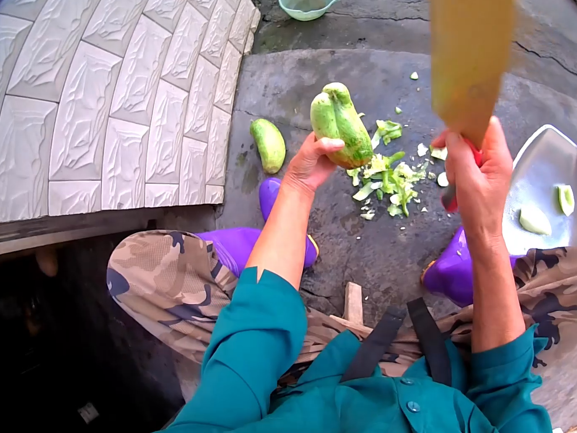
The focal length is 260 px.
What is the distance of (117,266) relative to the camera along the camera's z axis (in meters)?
0.271

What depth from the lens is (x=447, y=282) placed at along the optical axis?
0.439 meters

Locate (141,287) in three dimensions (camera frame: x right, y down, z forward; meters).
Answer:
(-0.187, 0.084, 0.276)

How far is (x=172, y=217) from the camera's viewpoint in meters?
0.730

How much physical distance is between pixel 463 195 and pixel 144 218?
2.661ft

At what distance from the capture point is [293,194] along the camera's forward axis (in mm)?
382

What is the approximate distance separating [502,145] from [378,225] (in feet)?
1.397

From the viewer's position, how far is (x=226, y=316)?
29.4cm

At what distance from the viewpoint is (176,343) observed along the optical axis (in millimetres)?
289

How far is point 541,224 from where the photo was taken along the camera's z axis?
0.411 m

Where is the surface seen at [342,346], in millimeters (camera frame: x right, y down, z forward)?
(64, 163, 290)

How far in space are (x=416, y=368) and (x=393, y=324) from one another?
2.94 inches

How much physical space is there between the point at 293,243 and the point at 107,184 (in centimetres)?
30.6

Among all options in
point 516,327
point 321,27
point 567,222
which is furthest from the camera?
point 321,27

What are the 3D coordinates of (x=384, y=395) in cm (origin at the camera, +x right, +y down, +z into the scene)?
(7.7, 15.4, 17.2)

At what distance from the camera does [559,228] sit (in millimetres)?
396

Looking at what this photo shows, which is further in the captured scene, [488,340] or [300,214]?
[300,214]

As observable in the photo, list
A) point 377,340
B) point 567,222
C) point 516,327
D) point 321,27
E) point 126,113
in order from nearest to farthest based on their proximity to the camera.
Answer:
point 516,327 → point 377,340 → point 126,113 → point 567,222 → point 321,27

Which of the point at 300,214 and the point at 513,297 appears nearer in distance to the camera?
the point at 513,297

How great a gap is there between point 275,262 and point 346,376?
0.547 feet

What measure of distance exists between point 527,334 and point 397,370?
6.39 inches

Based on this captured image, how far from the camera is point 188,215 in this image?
0.716 m

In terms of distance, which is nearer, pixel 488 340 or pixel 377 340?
pixel 488 340
